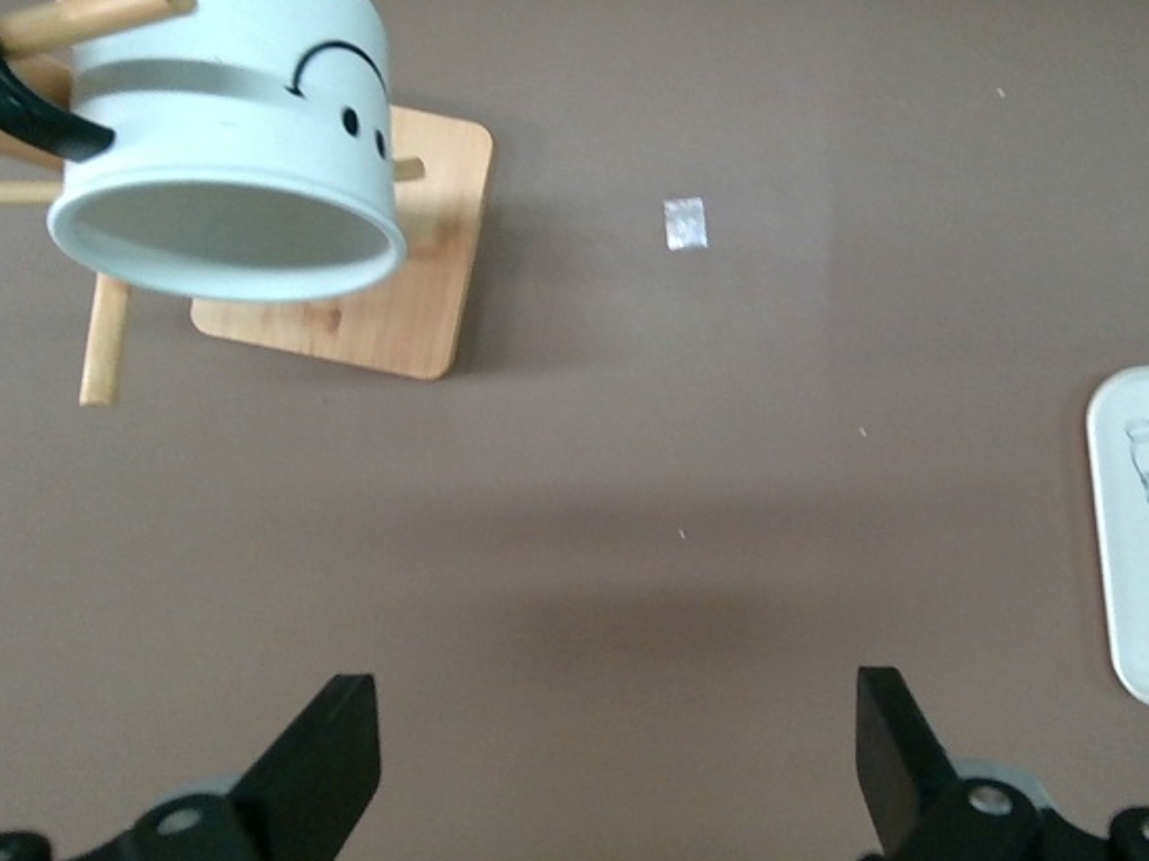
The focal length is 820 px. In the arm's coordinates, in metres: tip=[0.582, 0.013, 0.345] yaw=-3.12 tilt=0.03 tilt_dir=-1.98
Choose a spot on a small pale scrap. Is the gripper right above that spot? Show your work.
Small pale scrap: pixel (686, 225)
Spot straight below the gripper: (650, 448)
Gap right in the image ≈ 0.026 m
Gap up in the image ≈ 0.138 m
Image right, in the arm's axes = (cos(yaw), sin(yaw)) = (cos(-3.12), sin(-3.12)) = (-1.000, -0.022)
Image up, in the arm's axes = (-sin(yaw), cos(yaw)) = (0.022, -1.000)
Move = gap right × image right + gap up × image up = 0.026 × (-1.000, -0.022) + 0.138 × (0.022, -1.000) = (-0.023, -0.139) m
Target = tip + move = (0.582, 0.013) + (-0.023, -0.139) = (0.559, -0.126) m
Distance to move = √((-0.023)² + (-0.139)²) = 0.141 m
Lined up (within 0.02 m)? 0.141 ≥ 0.02, so no
